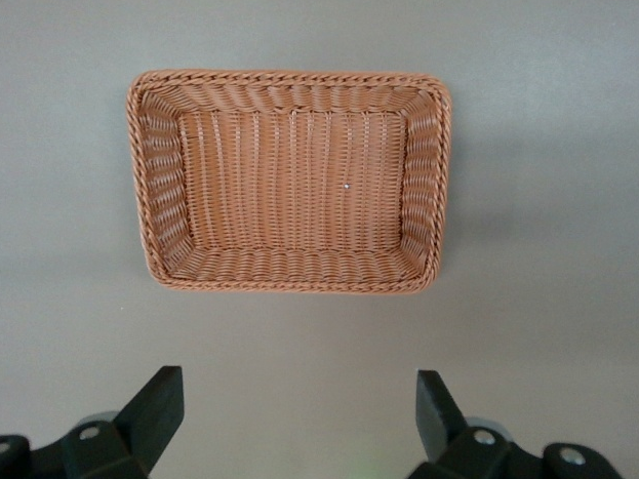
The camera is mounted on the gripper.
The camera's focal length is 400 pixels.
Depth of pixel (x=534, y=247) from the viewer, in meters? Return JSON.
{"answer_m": 0.516}
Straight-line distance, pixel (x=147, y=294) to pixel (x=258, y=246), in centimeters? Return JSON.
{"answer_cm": 17.2}
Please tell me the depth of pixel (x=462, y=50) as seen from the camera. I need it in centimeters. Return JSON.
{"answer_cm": 45.5}
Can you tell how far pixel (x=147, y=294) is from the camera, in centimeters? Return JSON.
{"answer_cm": 54.4}
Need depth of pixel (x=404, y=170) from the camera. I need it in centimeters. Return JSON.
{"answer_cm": 49.1}
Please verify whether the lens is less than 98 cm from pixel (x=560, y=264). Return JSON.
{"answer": true}
